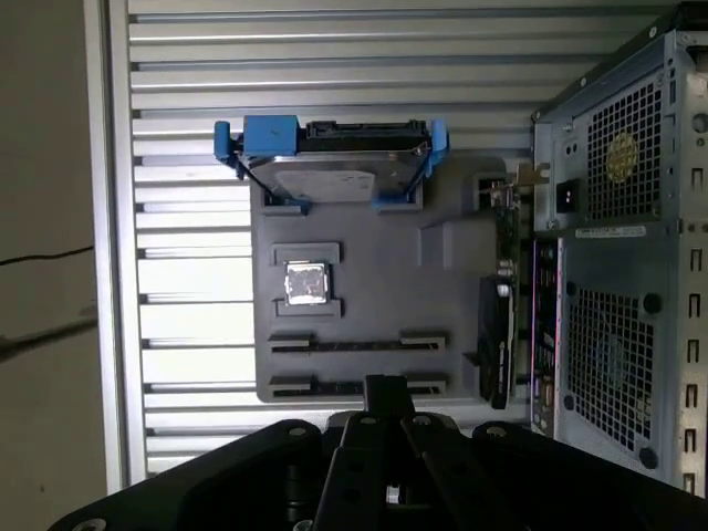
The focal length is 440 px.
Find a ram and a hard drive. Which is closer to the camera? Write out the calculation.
Ram: pixel (328, 389), depth ≈ 36.9 cm
Hard drive: pixel (332, 176), depth ≈ 26.2 cm
Depths: 26.2 < 36.9
Closer to the camera: hard drive
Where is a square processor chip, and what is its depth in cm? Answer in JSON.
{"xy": [306, 285], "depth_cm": 35.7}
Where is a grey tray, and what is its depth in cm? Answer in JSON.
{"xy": [377, 292], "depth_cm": 36.9}
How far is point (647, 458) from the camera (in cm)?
22.9
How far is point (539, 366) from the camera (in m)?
0.356
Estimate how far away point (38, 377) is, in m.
1.194
